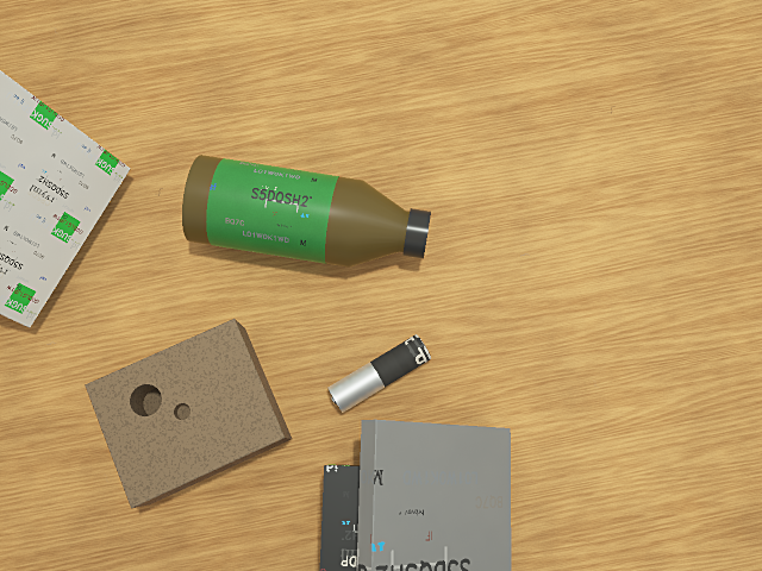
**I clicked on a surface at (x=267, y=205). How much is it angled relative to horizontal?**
11 degrees

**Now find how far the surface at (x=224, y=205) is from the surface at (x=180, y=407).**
12.3 centimeters

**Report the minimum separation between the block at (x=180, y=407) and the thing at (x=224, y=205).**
4.5 centimeters

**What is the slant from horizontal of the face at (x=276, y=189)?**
12 degrees

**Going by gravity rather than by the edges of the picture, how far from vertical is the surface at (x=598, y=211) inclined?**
90 degrees

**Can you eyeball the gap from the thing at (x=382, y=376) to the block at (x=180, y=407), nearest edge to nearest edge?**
3.2 centimeters

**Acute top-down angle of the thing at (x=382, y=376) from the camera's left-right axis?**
31 degrees

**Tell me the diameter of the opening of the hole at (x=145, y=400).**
1.9 centimeters

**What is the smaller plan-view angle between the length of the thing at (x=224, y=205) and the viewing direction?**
79 degrees

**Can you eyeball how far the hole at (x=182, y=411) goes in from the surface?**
0.8 centimeters

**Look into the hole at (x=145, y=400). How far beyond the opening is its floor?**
2.6 centimeters

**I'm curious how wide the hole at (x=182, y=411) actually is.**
1.0 centimeters

